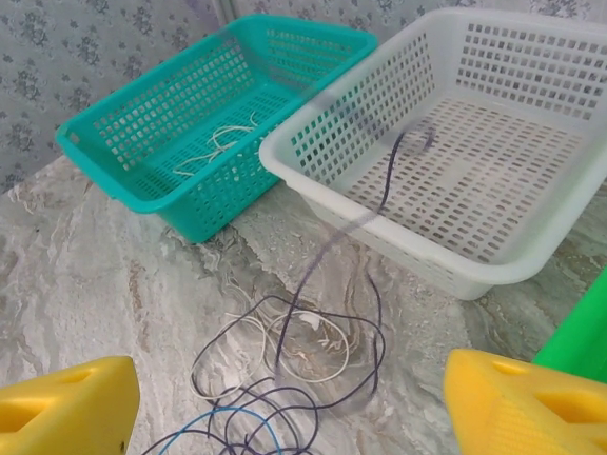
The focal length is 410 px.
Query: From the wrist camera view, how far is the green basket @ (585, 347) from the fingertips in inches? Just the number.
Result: 9.0
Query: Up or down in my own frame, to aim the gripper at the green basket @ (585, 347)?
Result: down
